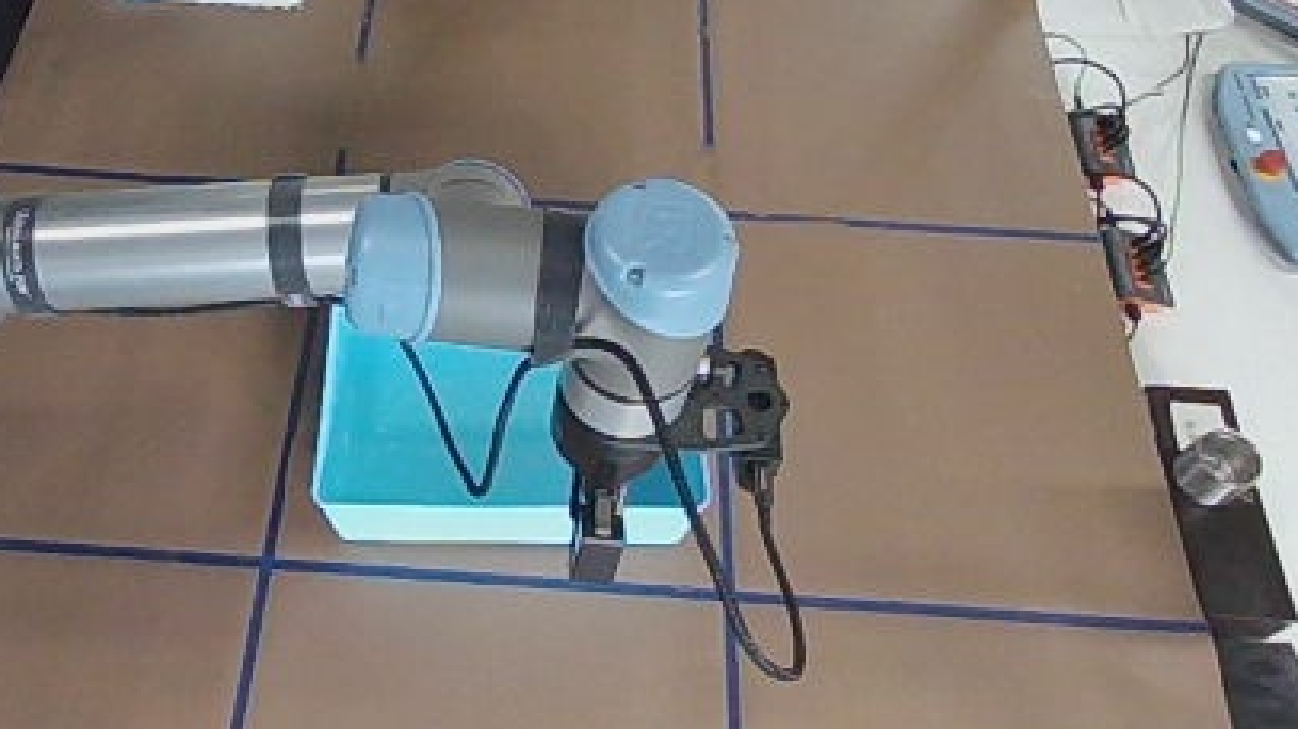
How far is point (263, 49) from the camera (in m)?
1.37
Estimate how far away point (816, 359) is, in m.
1.14
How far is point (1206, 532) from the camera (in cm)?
107.5
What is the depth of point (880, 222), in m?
1.23
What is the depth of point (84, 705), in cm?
95.6
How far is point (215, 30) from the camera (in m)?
1.39
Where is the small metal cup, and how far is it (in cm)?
(1216, 465), 108.6 cm
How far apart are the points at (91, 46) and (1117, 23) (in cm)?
130.0
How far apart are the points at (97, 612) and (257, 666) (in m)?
0.15
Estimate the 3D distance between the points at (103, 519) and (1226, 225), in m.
1.25
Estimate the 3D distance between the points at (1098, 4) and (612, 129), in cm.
74.3
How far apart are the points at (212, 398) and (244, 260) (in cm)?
43.9
